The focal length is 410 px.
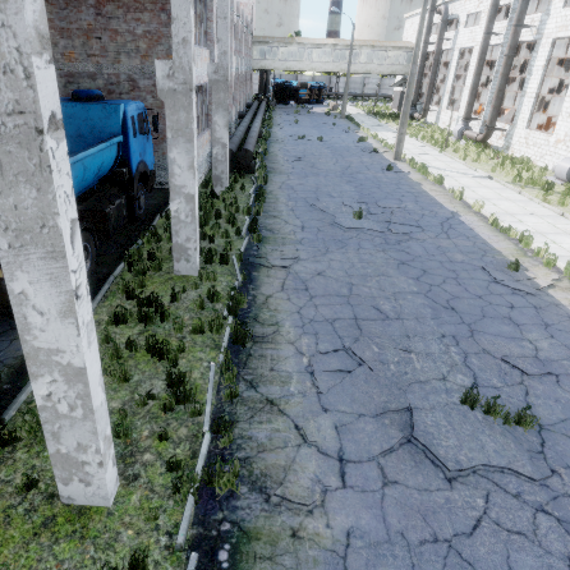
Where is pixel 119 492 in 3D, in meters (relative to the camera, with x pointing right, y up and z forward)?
(-2.07, -2.56, 5.09)

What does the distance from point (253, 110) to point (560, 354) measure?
3337 centimetres

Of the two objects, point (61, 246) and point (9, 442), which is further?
point (9, 442)

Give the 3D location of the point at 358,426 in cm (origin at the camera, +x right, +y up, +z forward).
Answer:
(107, -209, 636)

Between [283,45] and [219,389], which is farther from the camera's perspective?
[283,45]

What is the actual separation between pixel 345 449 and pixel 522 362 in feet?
13.7

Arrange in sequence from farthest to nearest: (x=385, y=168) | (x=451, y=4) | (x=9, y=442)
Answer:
(x=451, y=4)
(x=385, y=168)
(x=9, y=442)

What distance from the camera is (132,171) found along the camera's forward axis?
11856 mm

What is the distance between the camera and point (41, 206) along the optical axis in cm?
312

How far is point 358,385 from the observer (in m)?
7.12

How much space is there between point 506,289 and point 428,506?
23.1 ft

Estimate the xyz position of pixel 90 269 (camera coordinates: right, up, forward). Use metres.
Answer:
(-4.73, 0.40, 9.53)

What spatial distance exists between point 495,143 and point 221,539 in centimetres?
3286

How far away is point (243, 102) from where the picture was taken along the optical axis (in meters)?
39.6

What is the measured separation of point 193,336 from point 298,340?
2053 millimetres

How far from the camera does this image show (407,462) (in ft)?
19.4

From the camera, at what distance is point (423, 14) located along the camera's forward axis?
21.1 meters

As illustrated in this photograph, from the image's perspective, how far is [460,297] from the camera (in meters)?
10.2

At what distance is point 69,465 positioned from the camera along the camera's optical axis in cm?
458

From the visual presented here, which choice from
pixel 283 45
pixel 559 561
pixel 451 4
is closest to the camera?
pixel 559 561

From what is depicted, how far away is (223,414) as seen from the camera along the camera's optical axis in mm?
6332

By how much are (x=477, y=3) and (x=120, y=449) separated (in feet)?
137
